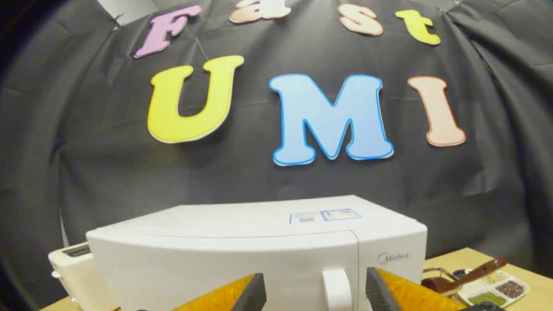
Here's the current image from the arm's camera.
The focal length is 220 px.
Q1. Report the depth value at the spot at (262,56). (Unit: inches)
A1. 28

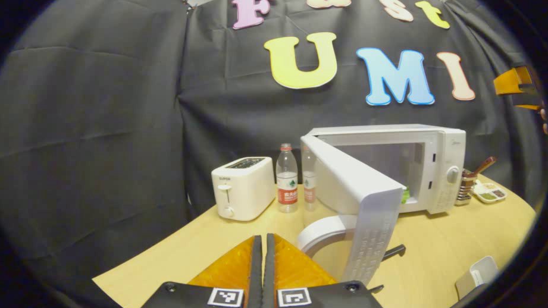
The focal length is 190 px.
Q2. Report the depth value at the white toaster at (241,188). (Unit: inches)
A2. 21

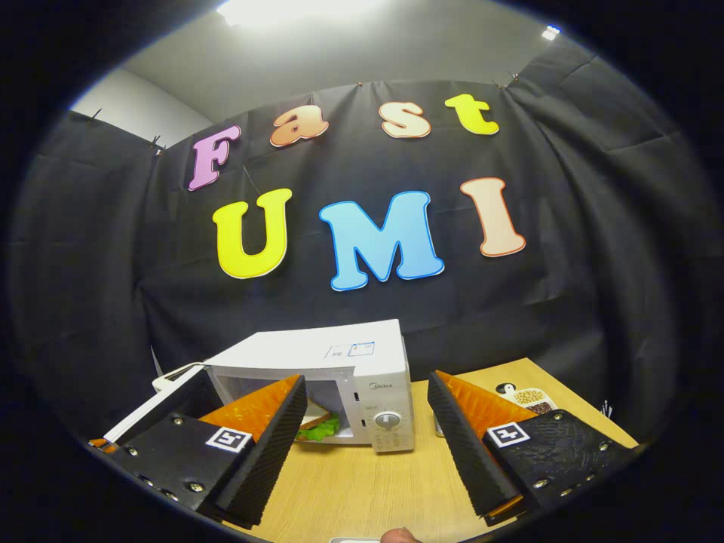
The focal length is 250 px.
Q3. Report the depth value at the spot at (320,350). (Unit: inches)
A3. 18

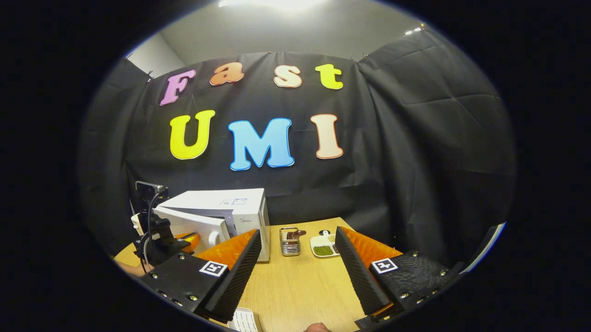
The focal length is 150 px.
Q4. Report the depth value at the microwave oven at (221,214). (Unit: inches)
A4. 15

